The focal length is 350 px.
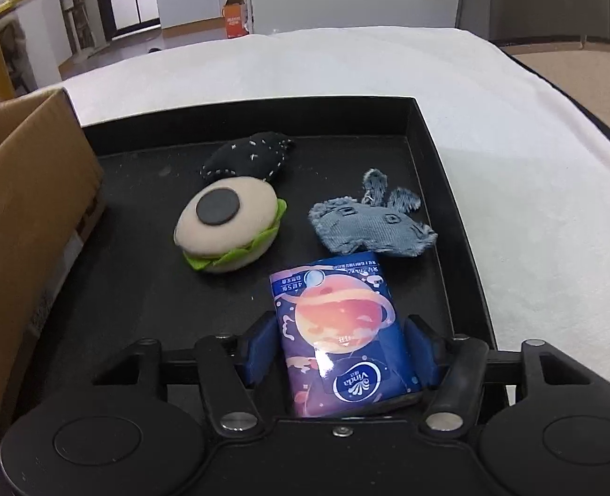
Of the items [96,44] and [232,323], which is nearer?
[232,323]

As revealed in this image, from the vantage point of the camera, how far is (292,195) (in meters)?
0.21

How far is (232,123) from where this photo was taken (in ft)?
0.79

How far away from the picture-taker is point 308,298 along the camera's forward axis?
0.420 ft

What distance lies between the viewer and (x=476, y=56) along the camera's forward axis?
0.38 metres

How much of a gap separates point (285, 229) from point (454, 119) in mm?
189

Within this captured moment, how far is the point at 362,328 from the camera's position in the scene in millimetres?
119

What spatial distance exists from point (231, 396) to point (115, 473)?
3.1 centimetres

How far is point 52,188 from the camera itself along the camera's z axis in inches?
5.95

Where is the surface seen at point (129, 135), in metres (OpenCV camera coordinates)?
(-0.143, -0.088, 0.247)

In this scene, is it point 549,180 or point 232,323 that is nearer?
point 232,323

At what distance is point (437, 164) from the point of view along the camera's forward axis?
17.7cm

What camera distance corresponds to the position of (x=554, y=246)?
0.556 feet

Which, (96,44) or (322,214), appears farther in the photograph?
(96,44)

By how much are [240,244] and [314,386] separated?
7.8 cm

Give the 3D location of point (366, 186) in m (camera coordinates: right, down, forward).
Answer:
(0.034, -0.034, 0.189)

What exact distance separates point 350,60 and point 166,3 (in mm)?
2366

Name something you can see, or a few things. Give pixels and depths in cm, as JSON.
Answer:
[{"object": "burger plush", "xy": [230, 225], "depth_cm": 16.5}, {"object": "dark stitched plush", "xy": [248, 157], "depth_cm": 21.0}, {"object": "tissue pack", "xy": [340, 330], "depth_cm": 11.9}, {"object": "black tray", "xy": [431, 147], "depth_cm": 18.5}, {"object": "denim rabbit", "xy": [370, 227], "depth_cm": 16.4}]
